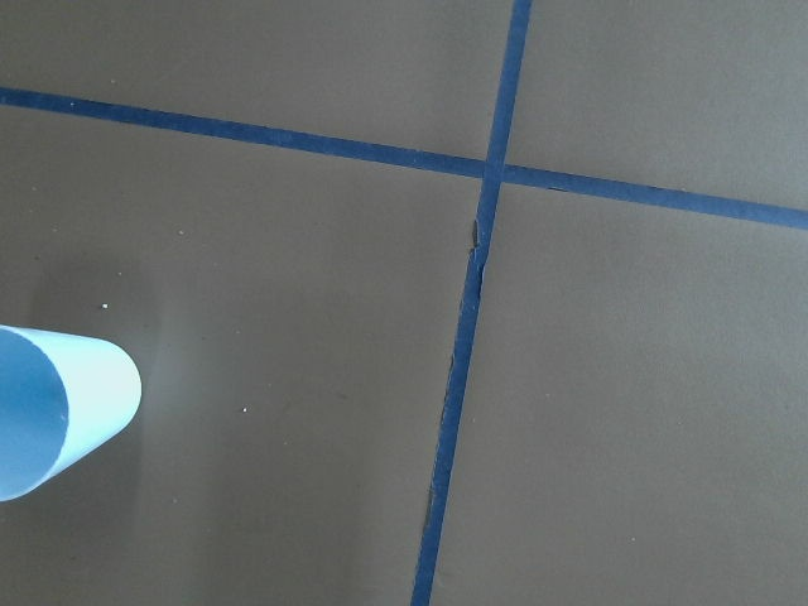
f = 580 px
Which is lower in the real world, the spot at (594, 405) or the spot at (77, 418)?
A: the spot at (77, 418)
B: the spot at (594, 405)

B

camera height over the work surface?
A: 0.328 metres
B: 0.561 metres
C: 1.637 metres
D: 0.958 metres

A

